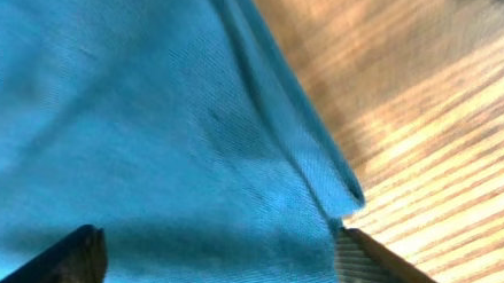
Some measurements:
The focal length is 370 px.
In 3D, how far are the fingertips from the blue cloth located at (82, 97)?
8.1 cm
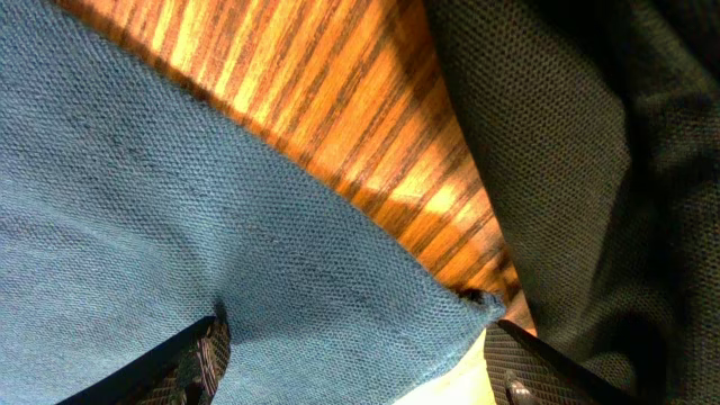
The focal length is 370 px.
In 3D, how far are the fingertips from the fabric located at (581, 78)?
7.5 cm
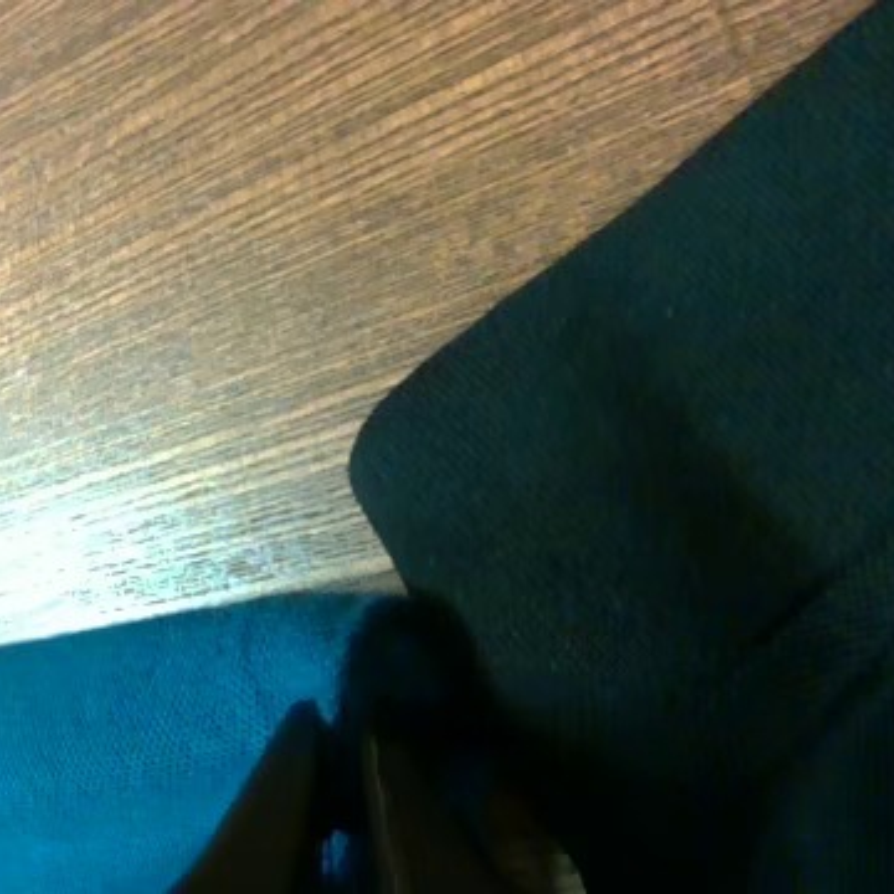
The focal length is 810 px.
In 3D, how far are the fingertips from the fabric located at (756, 455)?
6.1 cm
